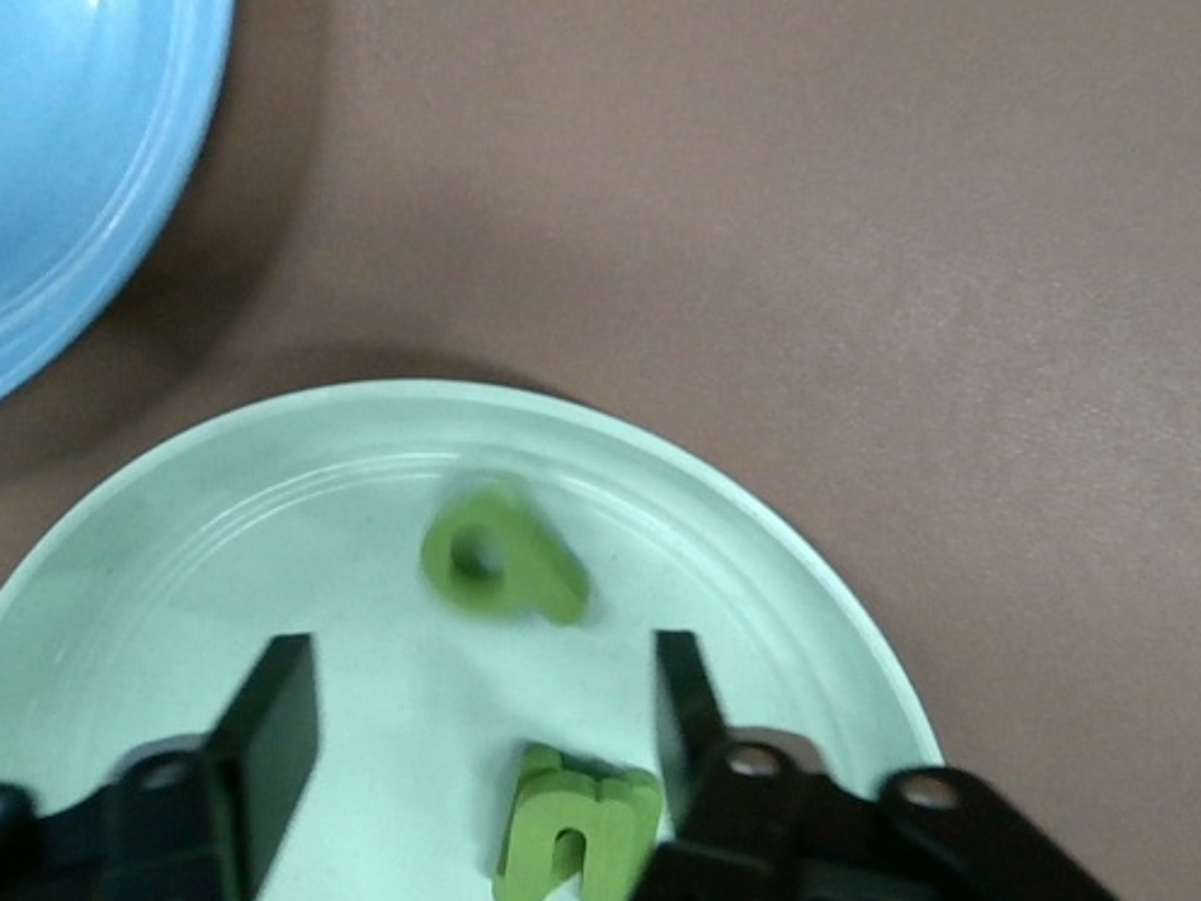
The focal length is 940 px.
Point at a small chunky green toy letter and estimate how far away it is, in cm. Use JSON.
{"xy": [487, 555], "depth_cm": 18.8}
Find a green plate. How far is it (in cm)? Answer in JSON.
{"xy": [279, 519], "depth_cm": 18.7}
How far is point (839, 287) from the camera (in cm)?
19.1
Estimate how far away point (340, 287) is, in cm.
19.8
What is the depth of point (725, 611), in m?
0.185
